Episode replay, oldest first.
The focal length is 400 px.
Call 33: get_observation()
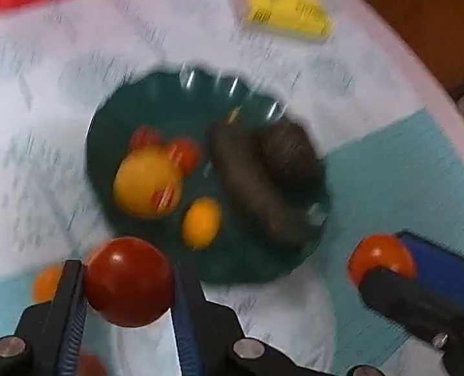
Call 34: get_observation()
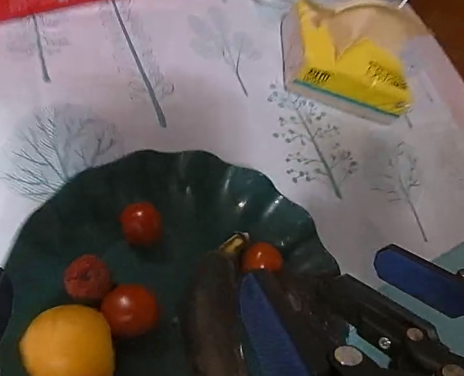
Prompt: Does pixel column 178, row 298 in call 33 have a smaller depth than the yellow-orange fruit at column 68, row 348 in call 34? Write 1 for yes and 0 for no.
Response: 1

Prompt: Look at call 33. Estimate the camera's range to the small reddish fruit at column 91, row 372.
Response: 246mm

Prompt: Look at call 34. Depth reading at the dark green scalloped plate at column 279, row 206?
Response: 301mm

